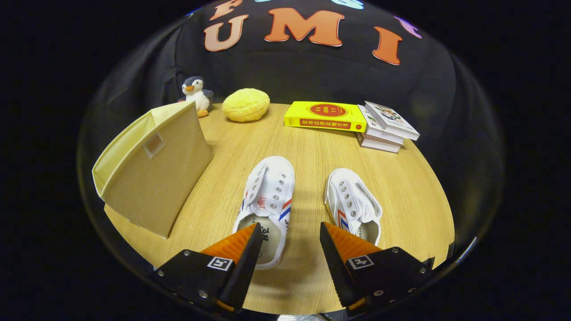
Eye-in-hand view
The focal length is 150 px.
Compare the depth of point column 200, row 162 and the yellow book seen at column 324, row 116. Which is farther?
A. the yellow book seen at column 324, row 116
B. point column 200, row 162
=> A. the yellow book seen at column 324, row 116
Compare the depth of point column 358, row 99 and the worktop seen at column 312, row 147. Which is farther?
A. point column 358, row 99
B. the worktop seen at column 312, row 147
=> A. point column 358, row 99
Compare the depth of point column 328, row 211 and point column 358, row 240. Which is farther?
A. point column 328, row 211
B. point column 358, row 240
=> A. point column 328, row 211
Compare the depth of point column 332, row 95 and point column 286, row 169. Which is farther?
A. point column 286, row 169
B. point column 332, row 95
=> B. point column 332, row 95
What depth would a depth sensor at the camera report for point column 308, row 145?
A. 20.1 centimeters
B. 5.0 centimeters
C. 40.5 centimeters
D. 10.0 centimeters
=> C. 40.5 centimeters
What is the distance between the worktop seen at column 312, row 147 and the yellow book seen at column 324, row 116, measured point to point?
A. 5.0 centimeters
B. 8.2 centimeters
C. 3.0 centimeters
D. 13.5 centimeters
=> D. 13.5 centimeters
